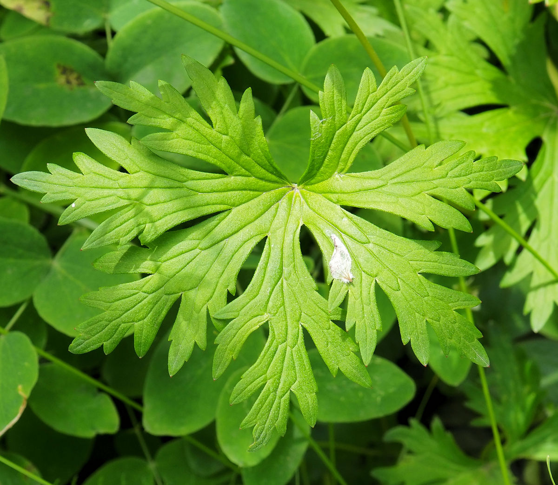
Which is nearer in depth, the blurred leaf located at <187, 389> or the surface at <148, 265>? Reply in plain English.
The surface at <148, 265> is nearer.
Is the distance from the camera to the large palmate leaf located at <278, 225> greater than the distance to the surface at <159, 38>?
Nope.
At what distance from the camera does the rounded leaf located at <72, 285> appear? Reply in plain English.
205 millimetres, roughly.
